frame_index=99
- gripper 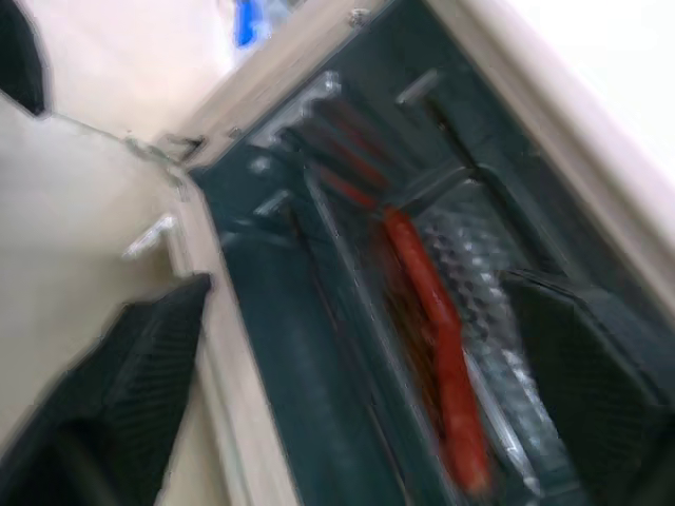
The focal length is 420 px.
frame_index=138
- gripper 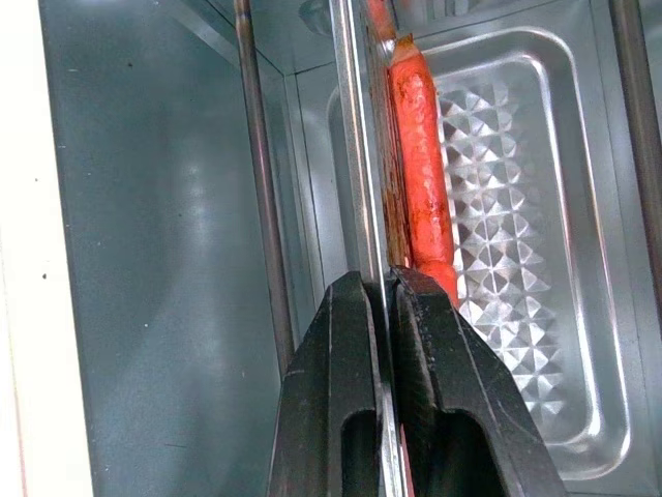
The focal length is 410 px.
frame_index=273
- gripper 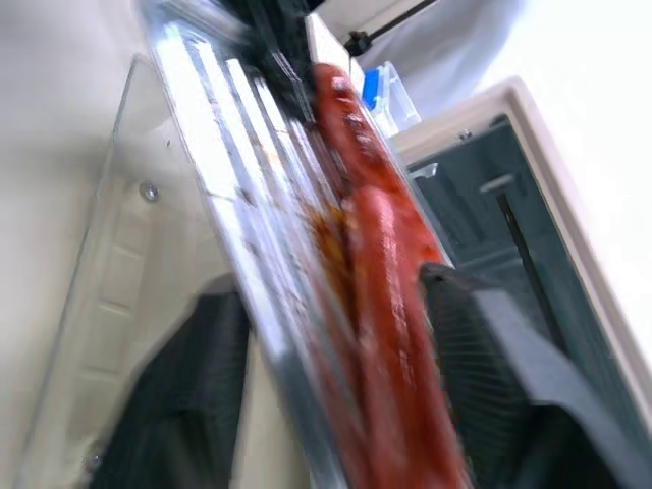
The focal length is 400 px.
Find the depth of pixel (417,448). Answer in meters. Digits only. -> 0.086
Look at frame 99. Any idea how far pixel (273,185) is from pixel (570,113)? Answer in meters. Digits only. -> 0.171
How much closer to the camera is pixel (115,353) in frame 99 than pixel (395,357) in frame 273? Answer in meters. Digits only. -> 0.034
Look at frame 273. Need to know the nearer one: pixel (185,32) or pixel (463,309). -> pixel (463,309)
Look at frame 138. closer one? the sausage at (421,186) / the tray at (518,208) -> sausage
